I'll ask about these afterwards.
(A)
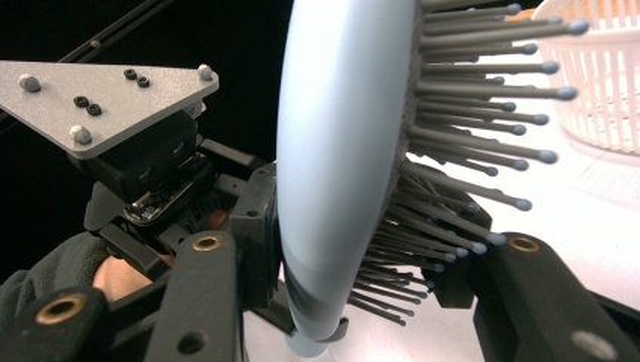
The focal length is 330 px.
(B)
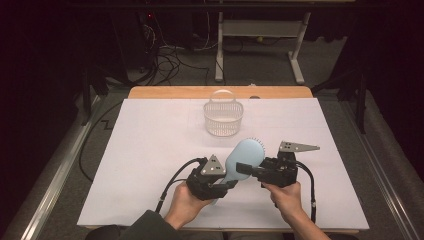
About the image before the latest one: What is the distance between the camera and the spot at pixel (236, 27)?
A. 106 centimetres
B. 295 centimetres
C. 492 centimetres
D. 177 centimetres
A
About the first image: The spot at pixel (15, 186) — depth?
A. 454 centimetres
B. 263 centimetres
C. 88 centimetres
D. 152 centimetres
C
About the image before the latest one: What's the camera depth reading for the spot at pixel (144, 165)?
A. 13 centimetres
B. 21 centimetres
A
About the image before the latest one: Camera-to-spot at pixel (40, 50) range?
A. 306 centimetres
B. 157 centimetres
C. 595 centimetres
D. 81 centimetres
D
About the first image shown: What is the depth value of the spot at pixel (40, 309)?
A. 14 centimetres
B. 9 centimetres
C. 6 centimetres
C
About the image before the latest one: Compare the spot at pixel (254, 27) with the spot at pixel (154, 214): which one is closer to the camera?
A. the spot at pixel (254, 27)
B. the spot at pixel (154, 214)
B
